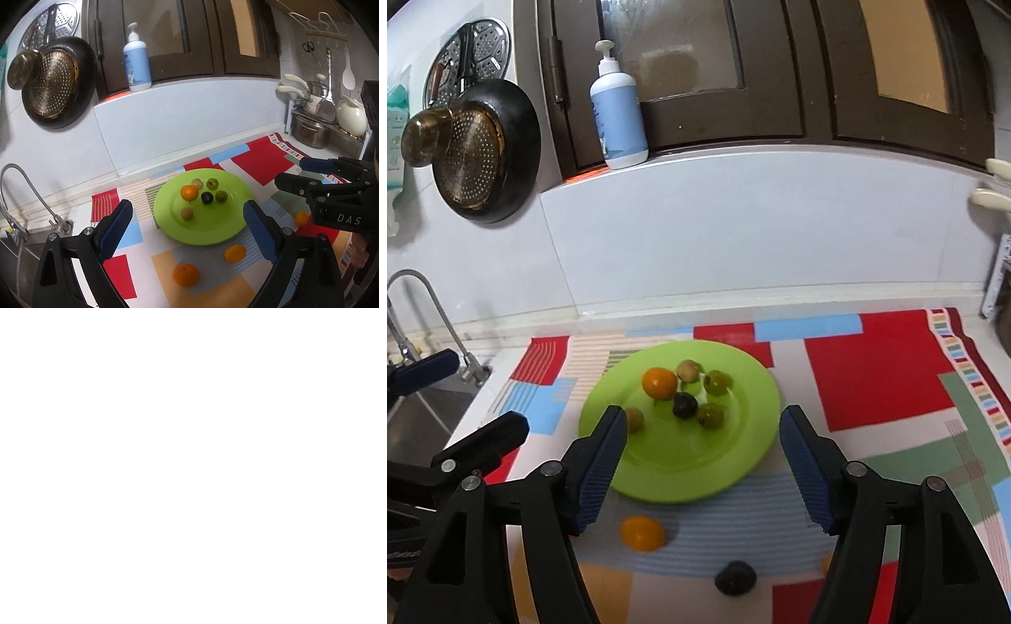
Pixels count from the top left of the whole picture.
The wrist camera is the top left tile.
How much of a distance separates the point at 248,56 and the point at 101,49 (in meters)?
0.502

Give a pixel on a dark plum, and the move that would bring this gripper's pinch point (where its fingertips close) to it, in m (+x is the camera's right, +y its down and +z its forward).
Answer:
(207, 197), offset (0.043, 0.044, 0.175)

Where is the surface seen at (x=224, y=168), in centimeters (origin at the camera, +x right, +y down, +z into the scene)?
(10.8, 2.3, 41.9)

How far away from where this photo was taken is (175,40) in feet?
1.078

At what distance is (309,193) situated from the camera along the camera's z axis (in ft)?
0.269

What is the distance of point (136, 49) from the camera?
246 millimetres

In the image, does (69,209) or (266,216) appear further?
(69,209)

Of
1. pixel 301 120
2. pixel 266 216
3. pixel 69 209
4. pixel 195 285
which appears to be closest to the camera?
pixel 266 216

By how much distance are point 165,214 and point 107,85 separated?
360 mm

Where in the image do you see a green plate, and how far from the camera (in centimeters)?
(227, 228), 24.7 centimeters

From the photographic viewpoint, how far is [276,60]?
0.464 metres

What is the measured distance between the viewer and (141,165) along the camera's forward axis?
1.298 feet

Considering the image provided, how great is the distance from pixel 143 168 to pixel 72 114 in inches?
9.55

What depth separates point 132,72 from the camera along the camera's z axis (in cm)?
27.9

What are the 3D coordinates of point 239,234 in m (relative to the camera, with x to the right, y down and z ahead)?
(0.101, 0.142, 0.243)

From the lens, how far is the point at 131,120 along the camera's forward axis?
32.7cm

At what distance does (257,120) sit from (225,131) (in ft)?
0.529

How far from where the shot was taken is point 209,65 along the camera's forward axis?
1.285ft

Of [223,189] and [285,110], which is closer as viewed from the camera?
[223,189]
